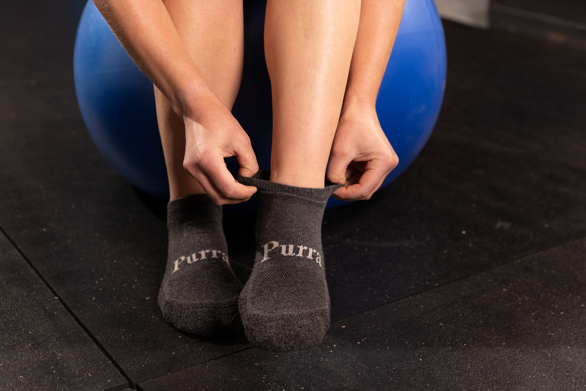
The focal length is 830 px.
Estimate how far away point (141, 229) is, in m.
1.203
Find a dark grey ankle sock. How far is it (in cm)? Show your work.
Pixel: (287, 267)
Endpoints: (285, 350), (289, 186)
Size in the image = √((289 - 285)² + (350 - 186)²) = 164 px
Physical size ≈ 17.5 cm
Distance from the camera = focal length · physical size / size in the image = 830 · 17.5 / 164 = 88.6 cm
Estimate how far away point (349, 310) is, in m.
1.025
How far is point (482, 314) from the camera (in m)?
1.024
